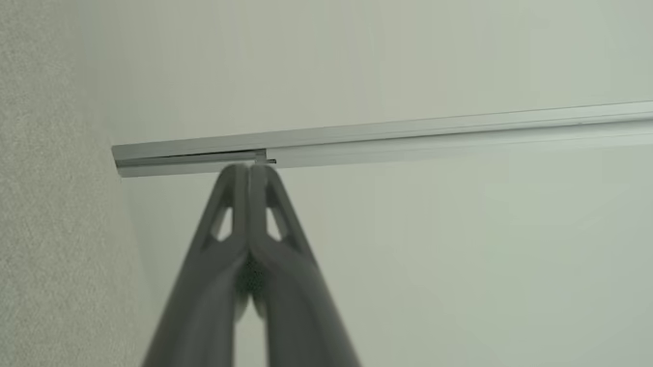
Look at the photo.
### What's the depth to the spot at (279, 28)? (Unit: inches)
Looks like 25.4 in.

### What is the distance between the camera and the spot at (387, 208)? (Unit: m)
0.776 m or so.

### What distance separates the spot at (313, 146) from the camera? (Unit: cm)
72.8 cm from the camera.

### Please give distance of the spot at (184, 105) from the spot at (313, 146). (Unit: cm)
Somewhere around 20.6 cm.

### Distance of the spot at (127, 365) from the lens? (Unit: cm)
Estimated at 38.3 cm.

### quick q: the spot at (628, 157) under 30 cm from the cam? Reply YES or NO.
NO

